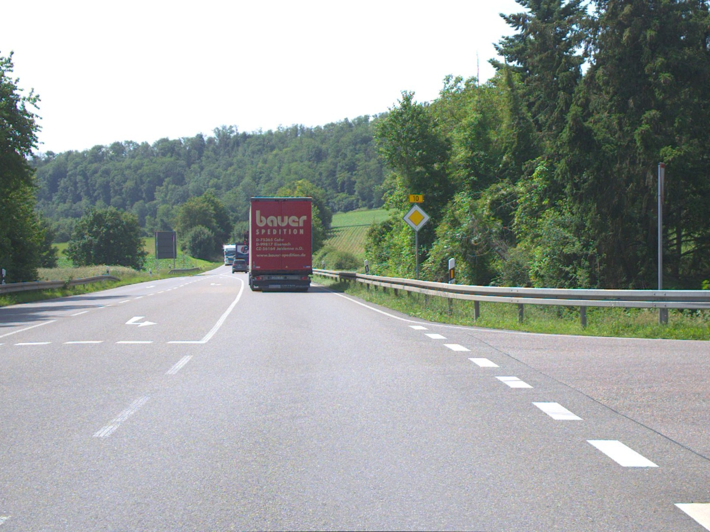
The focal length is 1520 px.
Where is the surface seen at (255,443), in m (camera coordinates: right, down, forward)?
(-0.75, 1.34, 11.48)

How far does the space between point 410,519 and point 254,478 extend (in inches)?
68.1

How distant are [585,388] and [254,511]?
845 cm

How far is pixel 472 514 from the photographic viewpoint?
8.54 meters

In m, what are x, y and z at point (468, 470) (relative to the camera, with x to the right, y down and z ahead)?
(0.76, 1.36, 10.18)

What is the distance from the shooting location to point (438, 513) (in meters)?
8.62

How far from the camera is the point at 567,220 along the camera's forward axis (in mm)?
42224

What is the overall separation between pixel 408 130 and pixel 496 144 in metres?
4.00

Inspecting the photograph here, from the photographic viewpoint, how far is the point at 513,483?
9.72 m

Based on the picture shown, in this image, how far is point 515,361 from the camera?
65.8ft

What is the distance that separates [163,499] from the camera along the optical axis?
8955 mm

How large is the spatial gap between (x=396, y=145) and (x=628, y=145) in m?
29.2

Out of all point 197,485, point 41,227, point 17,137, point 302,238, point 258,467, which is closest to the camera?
point 197,485

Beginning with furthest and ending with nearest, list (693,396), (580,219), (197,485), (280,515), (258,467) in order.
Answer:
1. (580,219)
2. (693,396)
3. (258,467)
4. (197,485)
5. (280,515)

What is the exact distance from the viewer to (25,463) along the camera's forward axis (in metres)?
10.5

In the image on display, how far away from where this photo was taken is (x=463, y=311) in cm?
3213

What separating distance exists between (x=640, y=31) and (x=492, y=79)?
126 feet

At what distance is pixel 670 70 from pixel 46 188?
42232 millimetres

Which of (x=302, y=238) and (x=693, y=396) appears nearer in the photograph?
(x=693, y=396)

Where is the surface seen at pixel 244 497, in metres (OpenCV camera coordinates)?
(-0.66, 1.37, 9.03)

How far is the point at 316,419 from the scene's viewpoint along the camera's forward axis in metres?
13.2

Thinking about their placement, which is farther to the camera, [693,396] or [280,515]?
[693,396]

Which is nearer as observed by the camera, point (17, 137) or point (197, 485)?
point (197, 485)
